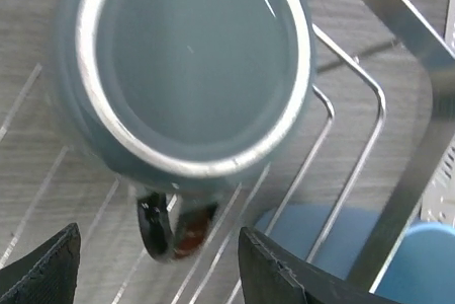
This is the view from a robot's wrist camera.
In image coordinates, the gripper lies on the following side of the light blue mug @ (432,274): left.
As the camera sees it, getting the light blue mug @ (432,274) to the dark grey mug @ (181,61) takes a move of 13 cm left, 8 cm up and 8 cm back.
